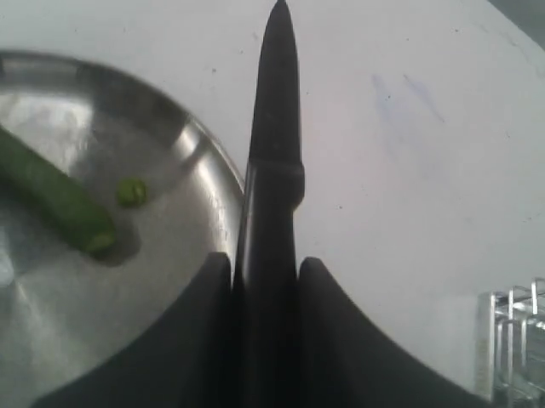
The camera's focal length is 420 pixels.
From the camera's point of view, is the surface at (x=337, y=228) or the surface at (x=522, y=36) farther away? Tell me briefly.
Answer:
I'd go with the surface at (x=522, y=36).
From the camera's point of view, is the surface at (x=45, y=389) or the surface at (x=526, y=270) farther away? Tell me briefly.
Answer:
I'd go with the surface at (x=526, y=270).
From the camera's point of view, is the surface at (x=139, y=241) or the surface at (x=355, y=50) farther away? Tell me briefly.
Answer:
I'd go with the surface at (x=355, y=50).
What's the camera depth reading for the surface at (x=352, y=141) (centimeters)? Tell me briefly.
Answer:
Close to 32.0 cm.
